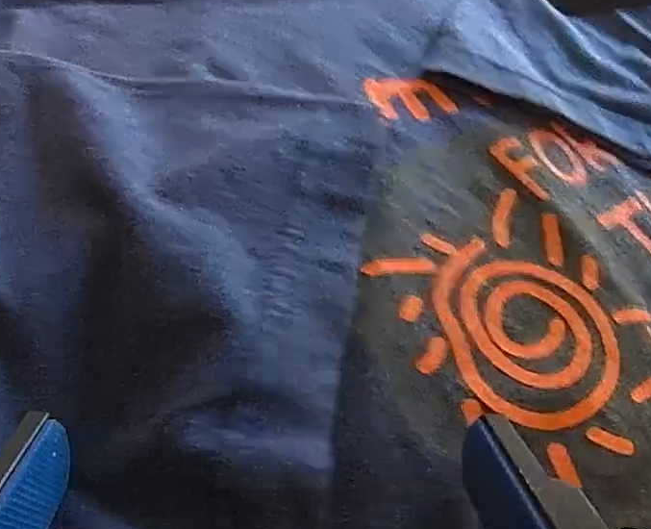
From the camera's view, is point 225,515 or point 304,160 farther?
point 304,160

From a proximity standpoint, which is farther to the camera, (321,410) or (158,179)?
(158,179)

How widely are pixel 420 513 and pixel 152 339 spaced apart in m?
0.068

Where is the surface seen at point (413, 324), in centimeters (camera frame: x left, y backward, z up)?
(-2.1, -13.9, -1.4)

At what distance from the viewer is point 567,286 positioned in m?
0.151

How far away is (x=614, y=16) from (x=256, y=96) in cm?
20.4

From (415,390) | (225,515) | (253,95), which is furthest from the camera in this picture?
(253,95)

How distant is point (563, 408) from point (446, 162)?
0.275 ft

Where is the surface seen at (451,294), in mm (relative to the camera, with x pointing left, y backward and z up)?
(-31, -146, -7)

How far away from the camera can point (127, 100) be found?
18.3 centimetres

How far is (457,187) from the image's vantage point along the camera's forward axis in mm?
172

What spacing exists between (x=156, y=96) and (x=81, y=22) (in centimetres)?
7.2

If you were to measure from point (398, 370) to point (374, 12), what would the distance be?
6.64 inches

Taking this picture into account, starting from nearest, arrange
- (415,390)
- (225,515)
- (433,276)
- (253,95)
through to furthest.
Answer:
(225,515)
(415,390)
(433,276)
(253,95)

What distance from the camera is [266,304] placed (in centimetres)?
13.7

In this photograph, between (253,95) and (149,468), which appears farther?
(253,95)

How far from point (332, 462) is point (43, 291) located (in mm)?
77

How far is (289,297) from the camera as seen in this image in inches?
5.49

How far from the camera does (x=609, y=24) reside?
261 millimetres

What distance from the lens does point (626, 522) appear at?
0.110 metres

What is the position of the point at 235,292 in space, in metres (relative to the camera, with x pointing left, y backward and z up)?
(0.021, -0.137, -0.007)

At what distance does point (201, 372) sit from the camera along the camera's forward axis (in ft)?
0.399

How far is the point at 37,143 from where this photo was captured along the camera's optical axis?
6.25 inches
